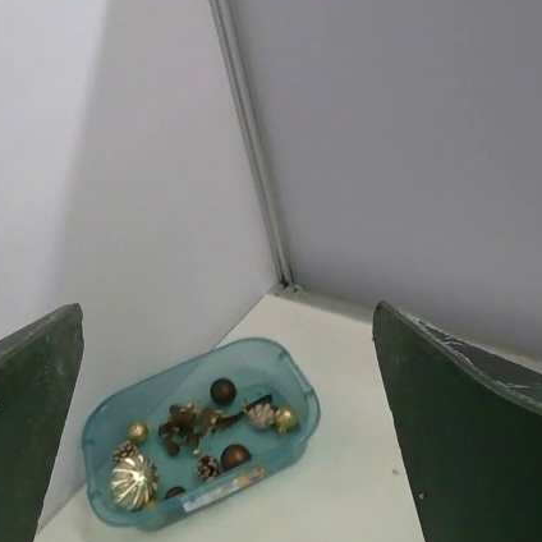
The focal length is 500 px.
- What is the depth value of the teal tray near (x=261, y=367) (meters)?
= 0.904
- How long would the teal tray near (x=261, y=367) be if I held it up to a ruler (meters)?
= 0.372
